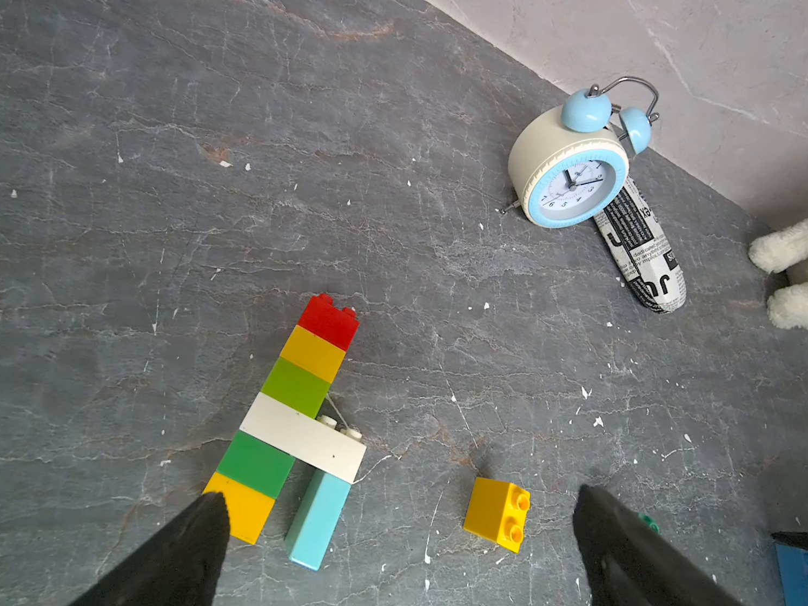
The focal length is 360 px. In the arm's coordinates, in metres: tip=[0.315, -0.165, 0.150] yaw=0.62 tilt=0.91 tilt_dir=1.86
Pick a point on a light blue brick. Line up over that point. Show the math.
Light blue brick: at (311, 531)
Going straight down, the gripper lands at: (322, 491)
Error right in the picture ≈ -0.004 m
Error up in the picture ≈ -0.017 m
Picture right, in the arm's axes = (cos(yaw), sin(yaw)) = (cos(0.62), sin(0.62)) = (0.814, 0.581)
Picture up, in the arm's axes = (-sin(yaw), cos(yaw)) = (-0.581, 0.814)
Move = error right × picture right + error up × picture up = -0.004 × (0.814, 0.581) + (-0.017) × (-0.581, 0.814) = (0.007, -0.016) m
Target = tip + move = (0.315, -0.165) + (0.007, -0.016) = (0.322, -0.181) m
Length of the move = √(0.007² + (-0.016)²) = 0.017 m
Lined up before moving (within 0.02 m)? 0.017 < 0.02, so yes
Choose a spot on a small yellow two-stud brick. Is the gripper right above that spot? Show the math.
Small yellow two-stud brick: at (498, 506)
Going straight down, the gripper lands at: (322, 491)
Error right in the picture ≈ 0.106 m
Error up in the picture ≈ -0.010 m
Picture right, in the arm's axes = (cos(yaw), sin(yaw)) = (cos(0.62), sin(0.62)) = (0.814, 0.581)
Picture up, in the arm's axes = (-sin(yaw), cos(yaw)) = (-0.581, 0.814)
Move = error right × picture right + error up × picture up = 0.106 × (0.814, 0.581) + (-0.010) × (-0.581, 0.814) = (0.092, 0.053) m
Target = tip + move = (0.315, -0.165) + (0.092, 0.053) = (0.407, -0.112) m
Length of the move = √(0.092² + 0.053²) = 0.106 m
Lined up (within 0.02 m)? 0.106 ≥ 0.02, so no
